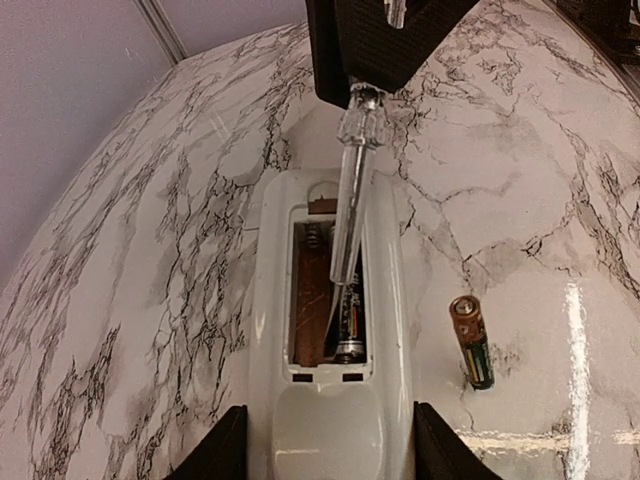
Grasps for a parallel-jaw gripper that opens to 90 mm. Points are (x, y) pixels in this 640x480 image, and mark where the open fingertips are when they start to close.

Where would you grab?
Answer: [[446, 396], [507, 348]]

